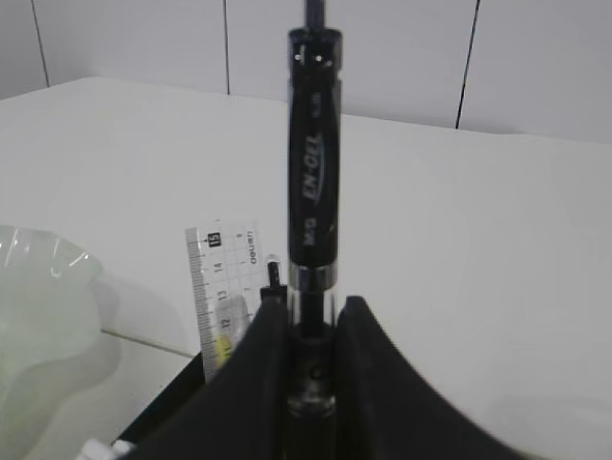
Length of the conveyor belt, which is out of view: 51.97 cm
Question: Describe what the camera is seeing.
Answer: A dark pen stands upright at the dark gripper fingers, with a ruler and other items in a dark holder behind it, a pale translucent object at the left, and a plain white background.

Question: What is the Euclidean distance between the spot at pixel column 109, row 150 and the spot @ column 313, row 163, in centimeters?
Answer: approximately 61.2 cm

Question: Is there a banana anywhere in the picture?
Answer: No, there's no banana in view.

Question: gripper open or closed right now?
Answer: The gripper looks closed, with its dark fingers together around a pen.

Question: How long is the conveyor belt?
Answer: The conveyor belt is 51.97 cm long.

